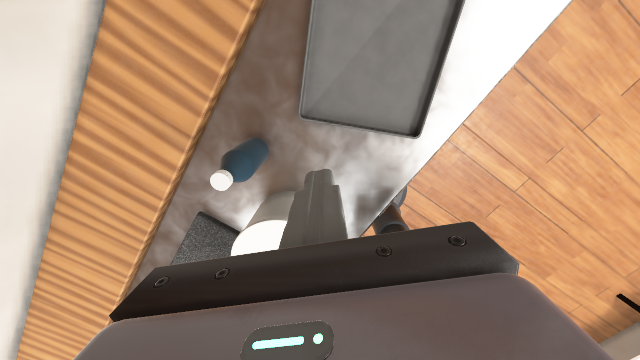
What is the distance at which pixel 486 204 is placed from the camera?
5.426 feet

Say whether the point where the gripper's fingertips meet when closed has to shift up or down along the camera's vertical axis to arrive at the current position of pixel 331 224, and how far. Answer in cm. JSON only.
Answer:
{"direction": "down", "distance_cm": 1.8}

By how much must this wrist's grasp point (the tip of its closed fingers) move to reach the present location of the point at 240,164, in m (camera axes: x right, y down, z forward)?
(-0.153, -0.032, 0.243)

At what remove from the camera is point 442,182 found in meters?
1.60

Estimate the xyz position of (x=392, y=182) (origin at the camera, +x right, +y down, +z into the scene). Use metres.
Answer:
(0.198, 0.007, 0.615)

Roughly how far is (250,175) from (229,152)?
6.0 centimetres

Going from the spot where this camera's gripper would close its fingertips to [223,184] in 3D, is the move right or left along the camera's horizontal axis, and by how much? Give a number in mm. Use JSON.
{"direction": "left", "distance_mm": 167}

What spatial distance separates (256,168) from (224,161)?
72 mm

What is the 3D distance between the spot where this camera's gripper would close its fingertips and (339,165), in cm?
41.9

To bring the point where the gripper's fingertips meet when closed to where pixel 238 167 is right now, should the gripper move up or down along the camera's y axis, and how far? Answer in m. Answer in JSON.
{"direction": "up", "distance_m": 0.026}

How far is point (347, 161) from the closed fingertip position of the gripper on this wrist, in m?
0.42

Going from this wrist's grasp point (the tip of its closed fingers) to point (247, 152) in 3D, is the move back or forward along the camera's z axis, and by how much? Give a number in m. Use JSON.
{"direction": "forward", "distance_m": 0.274}

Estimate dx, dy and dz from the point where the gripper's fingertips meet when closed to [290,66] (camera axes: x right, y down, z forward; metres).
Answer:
(-0.069, -0.263, 0.328)

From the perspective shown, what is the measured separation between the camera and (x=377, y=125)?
1.815 ft

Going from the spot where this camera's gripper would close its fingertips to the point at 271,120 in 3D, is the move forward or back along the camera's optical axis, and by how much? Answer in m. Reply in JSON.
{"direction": "forward", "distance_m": 0.374}

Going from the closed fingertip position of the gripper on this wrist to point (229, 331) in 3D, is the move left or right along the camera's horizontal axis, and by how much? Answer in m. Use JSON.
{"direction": "left", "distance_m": 0.022}

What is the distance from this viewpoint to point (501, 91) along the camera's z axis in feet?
4.49

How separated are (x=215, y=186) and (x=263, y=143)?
0.673ft

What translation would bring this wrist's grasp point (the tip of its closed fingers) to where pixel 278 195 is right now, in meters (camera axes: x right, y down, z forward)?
(-0.113, 0.039, 0.420)

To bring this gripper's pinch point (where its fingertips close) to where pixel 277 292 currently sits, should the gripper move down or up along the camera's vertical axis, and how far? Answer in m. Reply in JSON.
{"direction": "down", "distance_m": 0.027}
